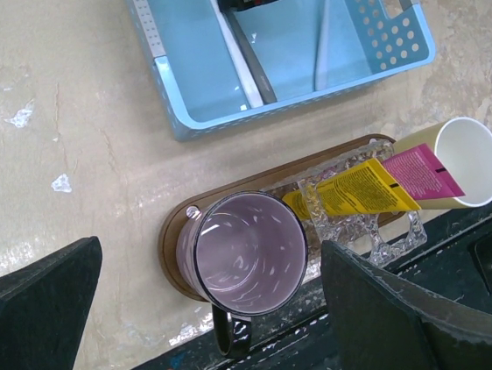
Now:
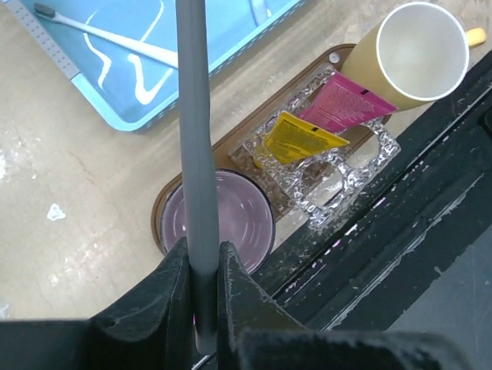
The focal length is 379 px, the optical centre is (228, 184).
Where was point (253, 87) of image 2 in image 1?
[293, 141]
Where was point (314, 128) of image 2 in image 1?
[394, 184]
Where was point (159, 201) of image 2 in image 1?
[177, 212]
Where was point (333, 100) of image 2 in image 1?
[402, 169]
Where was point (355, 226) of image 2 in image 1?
hidden
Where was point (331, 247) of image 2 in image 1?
[317, 319]
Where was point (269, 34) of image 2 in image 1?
[321, 101]
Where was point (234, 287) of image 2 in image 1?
on the gripper
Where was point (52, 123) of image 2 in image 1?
[96, 95]
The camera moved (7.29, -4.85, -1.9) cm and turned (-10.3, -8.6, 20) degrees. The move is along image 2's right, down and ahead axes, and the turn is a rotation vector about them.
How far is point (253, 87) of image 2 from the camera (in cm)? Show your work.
Same point in image 1: (293, 141)
Lens distortion: small
Without the rotation = (293, 141) rotated by (10.3, 8.6, -20) degrees = (324, 36)
Shift in x = 324 - 253 = 71 px
Pixels from centre = 324 - 228 = 96 px
Depth = (focal length * move right - pixels from centre * move ahead) / shift = (379 * 7.29 - 96 * (-1.9)) / 71 = (2762.91 - (-182.4)) / 71 = 2945.31 / 71 = 41.5 cm
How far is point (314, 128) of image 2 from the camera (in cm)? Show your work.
Same point in image 1: (394, 184)
Lens distortion: small
Without the rotation = (394, 184) rotated by (10.3, 8.6, -20) degrees = (449, 39)
Shift in x = 449 - 314 = 135 px
Pixels from centre = 449 - 228 = 221 px
Depth = (focal length * move right - pixels from centre * move ahead) / shift = (379 * 7.29 - 221 * (-1.9)) / 135 = (2762.91 - (-419.9)) / 135 = 3182.81 / 135 = 23.6 cm
